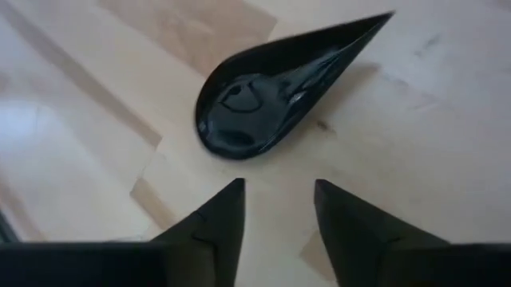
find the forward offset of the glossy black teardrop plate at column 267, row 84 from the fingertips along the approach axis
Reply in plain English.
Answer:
Along the tool axis, the glossy black teardrop plate at column 267, row 84 sits beyond the tool tip by 1.7 cm.
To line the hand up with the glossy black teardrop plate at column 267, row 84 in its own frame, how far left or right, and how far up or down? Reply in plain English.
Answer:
The alignment correction needed for the glossy black teardrop plate at column 267, row 84 in the gripper's frame is 0.6 cm to the left and 4.1 cm up.
